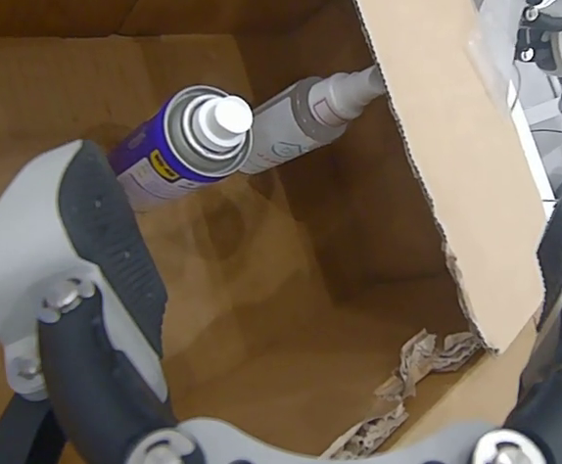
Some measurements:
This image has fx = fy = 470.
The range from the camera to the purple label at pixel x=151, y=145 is 213 mm.
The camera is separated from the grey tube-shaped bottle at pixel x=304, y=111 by 246 mm.
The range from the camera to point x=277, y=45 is 361 mm.
